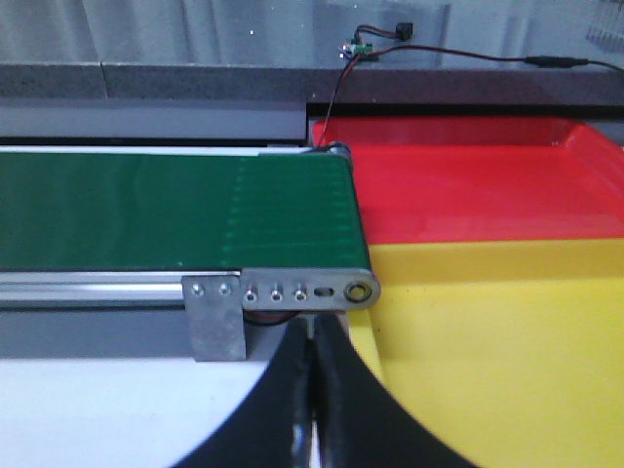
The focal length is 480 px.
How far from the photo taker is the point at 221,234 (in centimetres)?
30.6

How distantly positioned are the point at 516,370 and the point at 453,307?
0.200ft

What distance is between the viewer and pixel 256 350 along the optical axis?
1.041ft

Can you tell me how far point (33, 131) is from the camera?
1.850ft

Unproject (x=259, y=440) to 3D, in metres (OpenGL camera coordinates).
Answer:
(-0.007, -0.030, -0.066)

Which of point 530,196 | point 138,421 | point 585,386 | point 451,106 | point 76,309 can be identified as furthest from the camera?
point 451,106

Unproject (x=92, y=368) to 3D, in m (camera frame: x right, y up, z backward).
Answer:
(-0.135, -0.091, -0.302)

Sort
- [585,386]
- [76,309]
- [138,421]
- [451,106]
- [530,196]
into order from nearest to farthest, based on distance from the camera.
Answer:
1. [138,421]
2. [585,386]
3. [76,309]
4. [530,196]
5. [451,106]

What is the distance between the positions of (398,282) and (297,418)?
30.4cm

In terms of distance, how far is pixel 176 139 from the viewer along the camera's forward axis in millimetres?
576

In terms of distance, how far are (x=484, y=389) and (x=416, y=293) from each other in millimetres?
87

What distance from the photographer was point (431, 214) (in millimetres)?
455

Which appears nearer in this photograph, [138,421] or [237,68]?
[138,421]

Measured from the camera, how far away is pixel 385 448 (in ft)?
0.21

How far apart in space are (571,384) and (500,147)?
350 millimetres

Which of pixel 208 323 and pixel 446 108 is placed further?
pixel 446 108

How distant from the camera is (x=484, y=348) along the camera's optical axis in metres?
0.32

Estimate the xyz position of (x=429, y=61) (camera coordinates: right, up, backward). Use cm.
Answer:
(13.4, 17.9, -53.6)

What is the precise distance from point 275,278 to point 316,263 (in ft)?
0.08

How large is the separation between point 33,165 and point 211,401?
237 mm

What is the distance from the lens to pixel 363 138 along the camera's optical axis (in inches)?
22.50

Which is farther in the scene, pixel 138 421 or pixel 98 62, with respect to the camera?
pixel 98 62

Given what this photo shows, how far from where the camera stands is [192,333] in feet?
0.97
